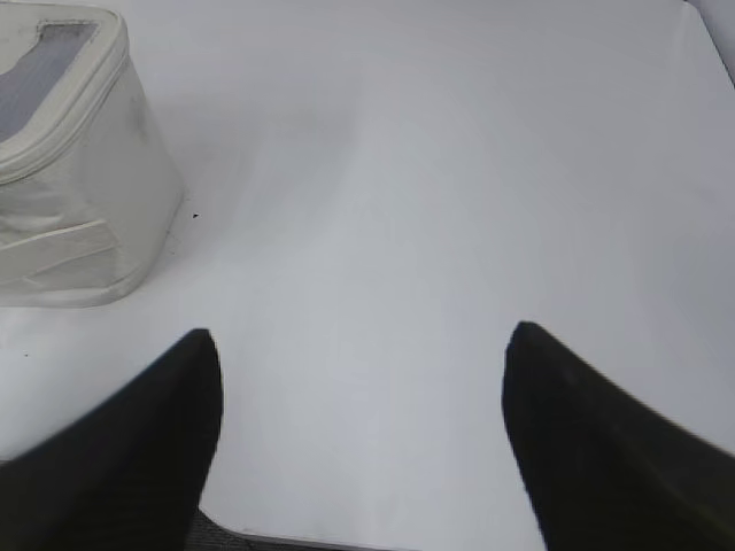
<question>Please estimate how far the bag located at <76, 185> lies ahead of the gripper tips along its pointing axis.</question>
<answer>216 millimetres.</answer>
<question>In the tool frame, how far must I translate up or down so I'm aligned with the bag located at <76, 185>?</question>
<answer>25 millimetres down.</answer>
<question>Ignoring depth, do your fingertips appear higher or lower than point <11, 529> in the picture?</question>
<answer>Higher.</answer>
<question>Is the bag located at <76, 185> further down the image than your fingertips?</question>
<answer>No.</answer>
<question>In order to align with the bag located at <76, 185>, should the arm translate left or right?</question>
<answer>Left.</answer>
